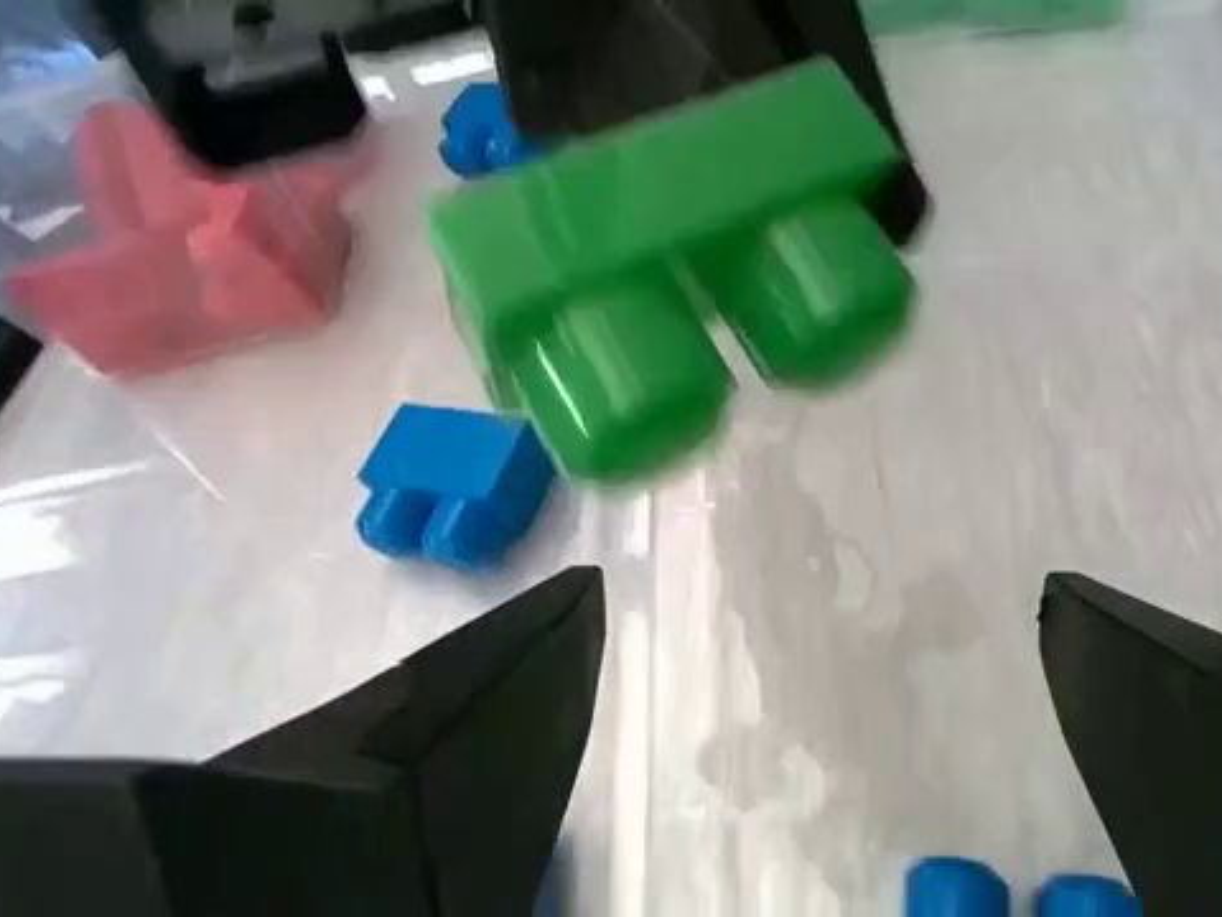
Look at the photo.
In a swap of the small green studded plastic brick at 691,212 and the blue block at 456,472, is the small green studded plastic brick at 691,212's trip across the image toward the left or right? left
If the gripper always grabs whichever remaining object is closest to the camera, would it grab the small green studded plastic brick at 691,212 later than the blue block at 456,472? no
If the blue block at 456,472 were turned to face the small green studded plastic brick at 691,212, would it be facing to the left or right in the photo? right
